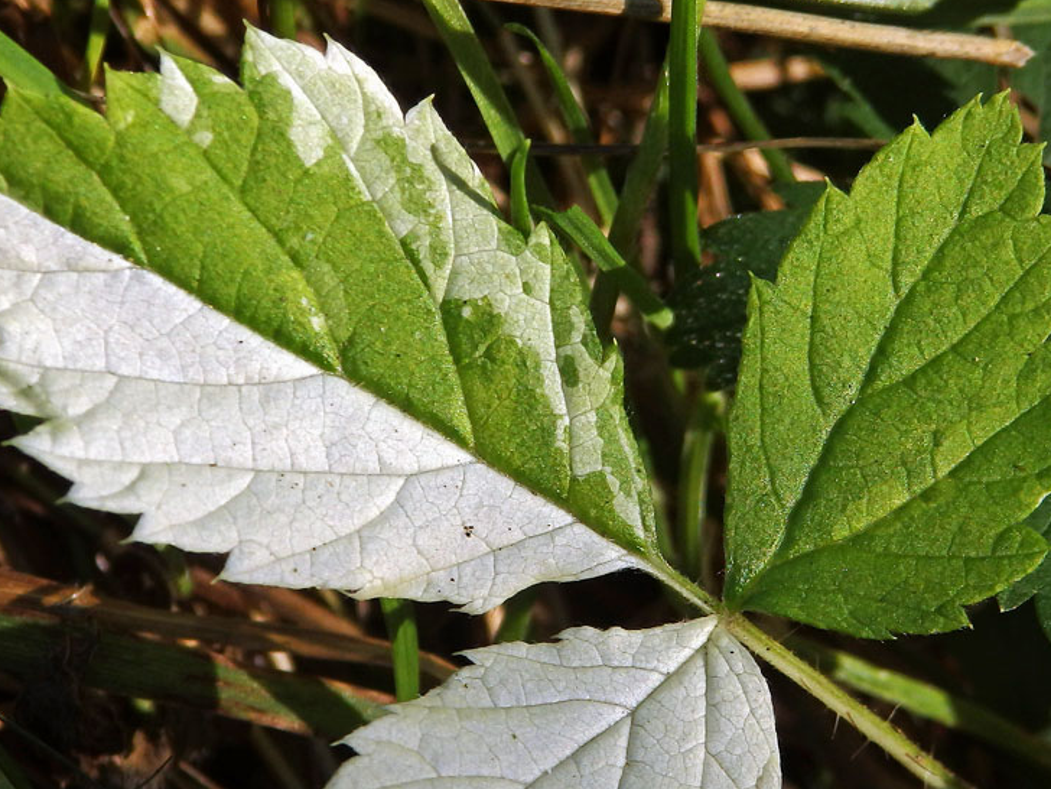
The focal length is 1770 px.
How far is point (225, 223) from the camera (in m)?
0.123
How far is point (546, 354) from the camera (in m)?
0.129
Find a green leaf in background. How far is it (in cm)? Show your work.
Pixel: (907, 387)
Endpoints: (833, 627), (989, 101)
Apparent size = √((989 − 833)² + (627 − 101)²) = 549 px
Physical size ≈ 4.0 cm
Depth = focal length × physical size ÷ apparent size = 1770 × 4.0 ÷ 549 = 12.9 cm
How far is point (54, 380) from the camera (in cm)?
12.1
